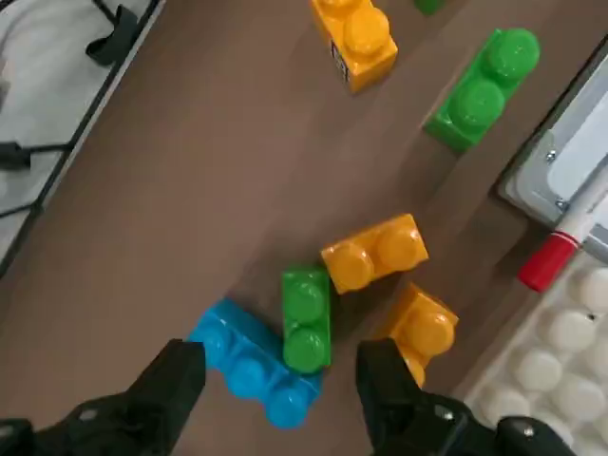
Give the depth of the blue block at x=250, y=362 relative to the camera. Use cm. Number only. 23.2
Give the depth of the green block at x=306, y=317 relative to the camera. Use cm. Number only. 22.4
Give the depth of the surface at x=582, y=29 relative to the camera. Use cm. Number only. 24.4
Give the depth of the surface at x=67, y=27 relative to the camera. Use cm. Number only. 28.9
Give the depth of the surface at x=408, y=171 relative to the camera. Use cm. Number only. 26.4
